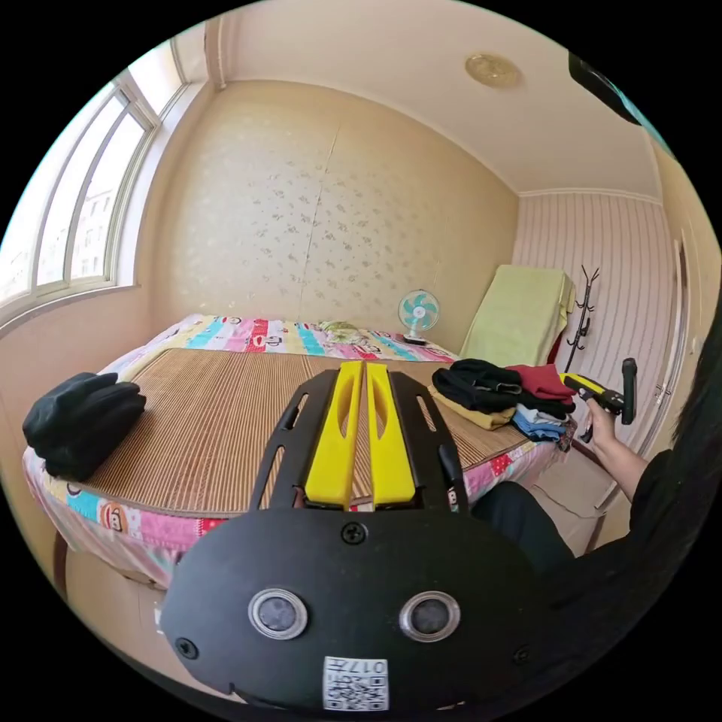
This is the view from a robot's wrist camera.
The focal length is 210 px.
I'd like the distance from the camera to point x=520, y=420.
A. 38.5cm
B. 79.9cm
B

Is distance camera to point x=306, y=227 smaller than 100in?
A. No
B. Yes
B

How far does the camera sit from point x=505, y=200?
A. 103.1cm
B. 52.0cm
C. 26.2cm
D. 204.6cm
D

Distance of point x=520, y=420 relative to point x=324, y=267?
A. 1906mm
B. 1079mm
A

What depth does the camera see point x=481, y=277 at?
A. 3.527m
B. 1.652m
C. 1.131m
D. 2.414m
D

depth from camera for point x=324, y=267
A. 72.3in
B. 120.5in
A

